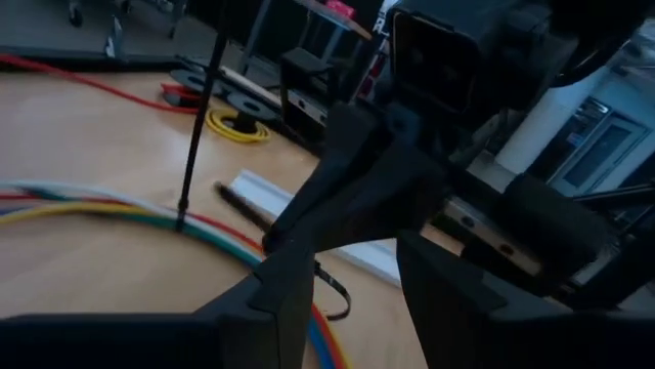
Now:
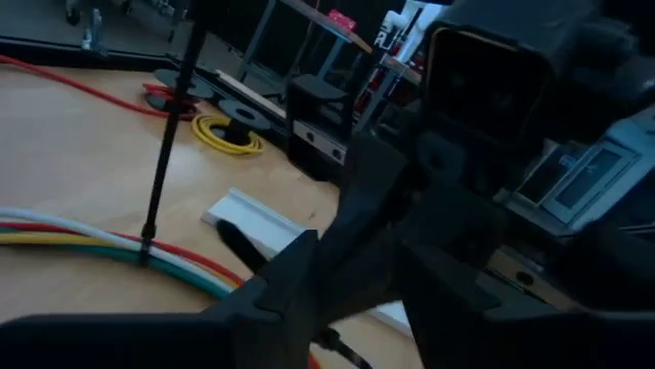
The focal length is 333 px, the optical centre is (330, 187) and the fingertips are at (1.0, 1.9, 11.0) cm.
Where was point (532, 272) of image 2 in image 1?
[474, 217]
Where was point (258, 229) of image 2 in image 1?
[268, 202]
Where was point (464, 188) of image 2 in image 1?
[415, 146]
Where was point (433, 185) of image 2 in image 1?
[393, 144]
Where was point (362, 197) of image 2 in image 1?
[337, 155]
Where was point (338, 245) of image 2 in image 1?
[312, 194]
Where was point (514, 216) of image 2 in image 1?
[460, 173]
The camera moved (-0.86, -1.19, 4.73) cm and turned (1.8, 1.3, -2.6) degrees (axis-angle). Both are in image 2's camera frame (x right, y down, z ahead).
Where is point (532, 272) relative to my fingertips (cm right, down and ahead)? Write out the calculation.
In image 1: (474, 217)
Lens distortion: small
With the camera's turn undone = (474, 217) rotated by (-1.8, -1.3, 2.6) degrees = (464, 234)
Parallax in x = 464 - 532 = -68 px
Pixels from centre = 464 - 330 = 134 px
Depth = (focal length * move right - pixels from centre * move ahead) / parallax = (333 * (-0.86) - 134 * 4.73) / (-68) = (-286.38 - 633.82) / (-68) = -920.2 / (-68) = 13.5 cm
Right of the camera = (x - centre x) * depth / focal length = (532 - 330) * 13.5 / 333 = 8.2 cm
Down from the camera = (y - centre y) * depth / focal length = (272 - 187) * 13.5 / 333 = 3.4 cm
Offset = (right, down, depth) - fingertips = (8.2, 3.4, 13.5) - (1.0, 1.9, 11.0) = (7.2, 1.5, 2.5) cm
If I closed now, would that point be between the fingertips? no
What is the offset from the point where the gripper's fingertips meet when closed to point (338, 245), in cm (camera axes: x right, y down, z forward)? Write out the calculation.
In image 1: (312, 194)
Lens distortion: small
With the camera's turn undone = (312, 194) rotated by (-1.8, -1.3, 2.6) degrees = (304, 203)
Parallax in y = 203 - 245 = -42 px
Pixels from centre = 203 - 187 = 16 px
Depth = (focal length * move down - pixels from centre * move ahead) / parallax = (333 * (-1.19) - 16 * 4.73) / (-42) = (-396.27 - 75.68) / (-42) = -471.95 / (-42) = 11.2 cm
Right of the camera = (x - centre x) * depth / focal length = (338 - 330) * 11.2 / 333 = 0.3 cm
Down from the camera = (y - centre y) * depth / focal length = (245 - 187) * 11.2 / 333 = 2.0 cm
Offset = (right, down, depth) - fingertips = (0.3, 2.0, 11.2) - (1.0, 1.9, 11.0) = (-0.7, 0.1, 0.2) cm
If I closed now, would that point be between the fingertips? yes
